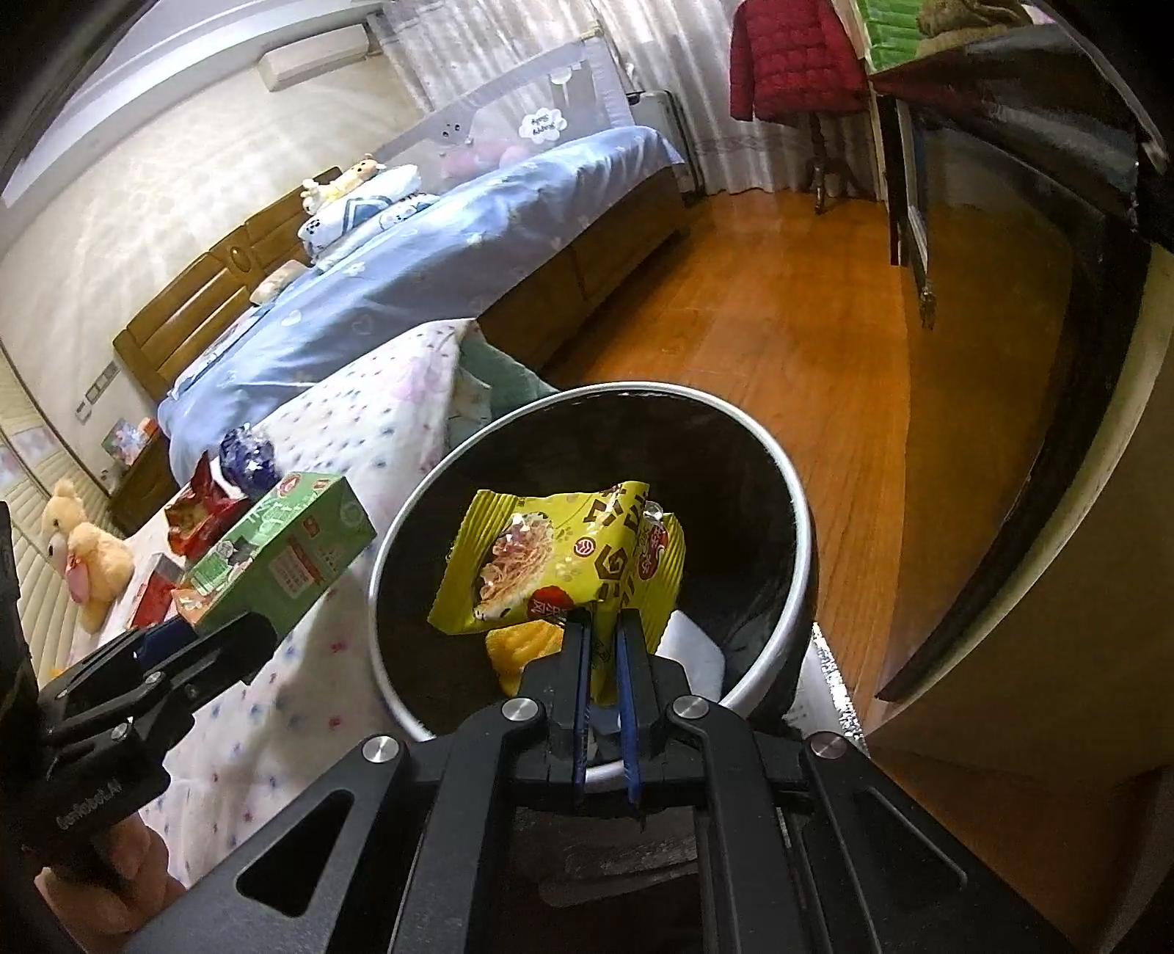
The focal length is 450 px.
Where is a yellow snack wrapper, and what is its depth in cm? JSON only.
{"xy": [527, 558], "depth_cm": 12.1}
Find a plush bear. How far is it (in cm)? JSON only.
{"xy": [315, 194], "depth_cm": 129.2}
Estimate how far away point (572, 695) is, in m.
0.082
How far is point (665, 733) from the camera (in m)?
0.076
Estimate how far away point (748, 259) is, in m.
1.308
